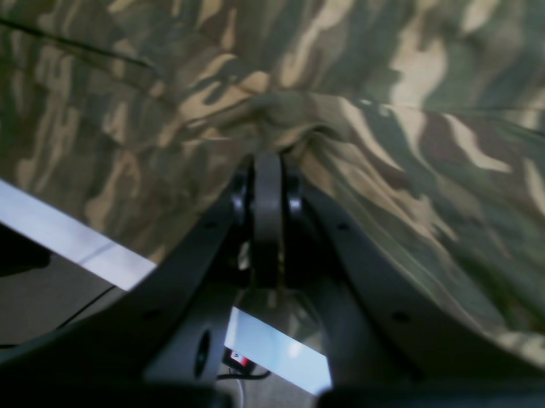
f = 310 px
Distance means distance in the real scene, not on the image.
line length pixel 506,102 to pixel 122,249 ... 0.24m.
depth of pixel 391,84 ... 0.16m.
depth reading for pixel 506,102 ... 0.15m.
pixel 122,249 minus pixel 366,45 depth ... 0.04m.
